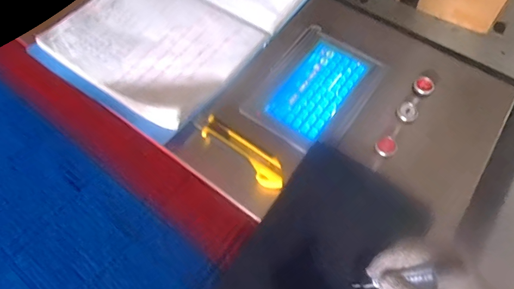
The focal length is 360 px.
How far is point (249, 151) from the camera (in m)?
0.461
